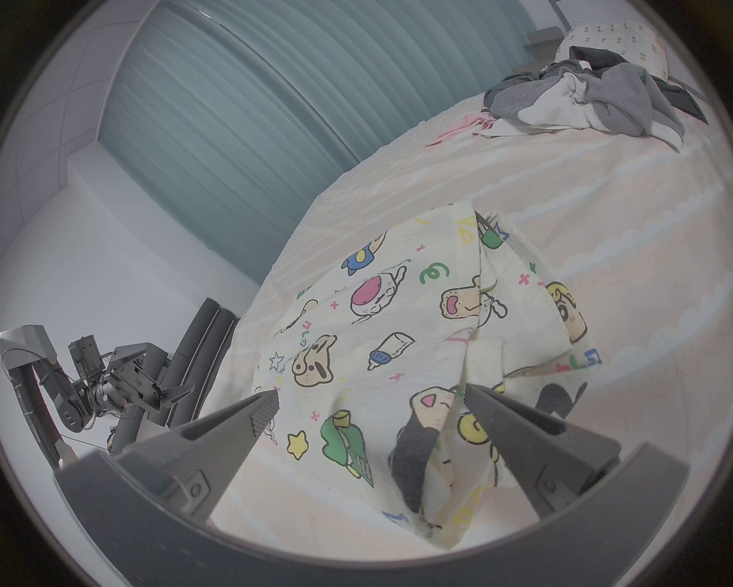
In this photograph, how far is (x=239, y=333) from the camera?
50.8cm

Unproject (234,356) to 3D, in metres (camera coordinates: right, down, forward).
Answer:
(-0.330, 0.156, 0.428)

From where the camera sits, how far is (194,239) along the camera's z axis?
5.111 feet

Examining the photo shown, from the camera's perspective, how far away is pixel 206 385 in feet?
4.22

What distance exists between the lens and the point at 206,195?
131.0 cm

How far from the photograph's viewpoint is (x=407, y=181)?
36.6 centimetres

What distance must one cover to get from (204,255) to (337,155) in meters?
1.60

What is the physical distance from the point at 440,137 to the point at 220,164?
1631 millimetres

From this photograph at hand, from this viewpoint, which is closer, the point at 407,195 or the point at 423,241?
the point at 423,241

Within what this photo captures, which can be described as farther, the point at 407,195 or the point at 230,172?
the point at 230,172

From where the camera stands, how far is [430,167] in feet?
1.06

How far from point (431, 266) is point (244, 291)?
2.24 metres

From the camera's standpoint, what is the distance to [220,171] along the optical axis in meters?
1.19

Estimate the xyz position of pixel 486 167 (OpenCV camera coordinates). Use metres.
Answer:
(0.177, -0.185, 0.231)

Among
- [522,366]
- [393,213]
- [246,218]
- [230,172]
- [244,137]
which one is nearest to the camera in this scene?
[522,366]

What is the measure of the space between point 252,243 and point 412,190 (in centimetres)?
183.0

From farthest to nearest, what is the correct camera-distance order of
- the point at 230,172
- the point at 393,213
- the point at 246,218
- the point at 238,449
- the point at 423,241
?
the point at 246,218 > the point at 230,172 > the point at 393,213 > the point at 423,241 > the point at 238,449

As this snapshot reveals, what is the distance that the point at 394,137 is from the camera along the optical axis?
1.08m

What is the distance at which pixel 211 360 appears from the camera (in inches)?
55.51

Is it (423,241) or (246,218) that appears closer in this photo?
(423,241)

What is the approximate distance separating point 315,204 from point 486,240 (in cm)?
107.0

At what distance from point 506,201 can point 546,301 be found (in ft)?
0.48

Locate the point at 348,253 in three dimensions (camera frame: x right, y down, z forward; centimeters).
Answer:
(-3.1, -7.2, 34.2)
